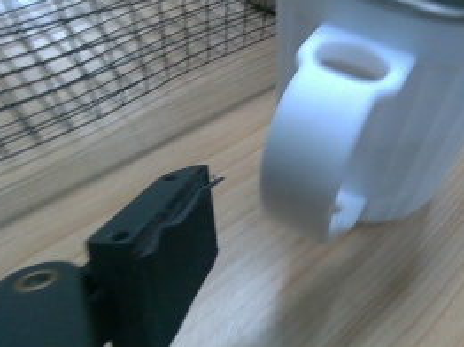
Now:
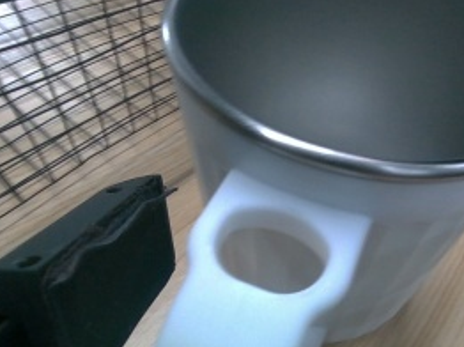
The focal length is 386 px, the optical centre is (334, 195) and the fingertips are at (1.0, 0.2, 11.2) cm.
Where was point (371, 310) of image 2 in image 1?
[401, 183]
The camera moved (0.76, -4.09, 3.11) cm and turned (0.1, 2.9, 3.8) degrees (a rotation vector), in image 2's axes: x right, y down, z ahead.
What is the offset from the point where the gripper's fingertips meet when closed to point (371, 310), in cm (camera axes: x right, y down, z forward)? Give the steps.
Same point in image 1: (401, 183)
Lens distortion: small
Corrected for the turn = (401, 183) rotated by (-0.1, -2.9, -3.8) degrees = (380, 180)
Parallax in y = 180 - 310 = -130 px
Pixels from centre = 180 - 195 = -15 px
Depth = (focal length · move down - pixels from centre · move ahead) / parallax = (386 · (-4.09) - (-15) · 3.11) / (-130) = (-1578.74 - (-46.65)) / (-130) = -1532.09 / (-130) = 11.8 cm
Right of the camera = (x - centre x) · depth / focal length = (371 - 334) · 11.8 / 386 = 1.1 cm
Down from the camera = (y - centre y) · depth / focal length = (310 - 195) · 11.8 / 386 = 3.5 cm
From the fingertips = (right, down, depth) - fingertips = (1.1, 3.5, 11.8) - (1.0, 0.2, 11.2) = (0.1, 3.3, 0.6) cm
If I closed now, would that point be between the fingertips? no
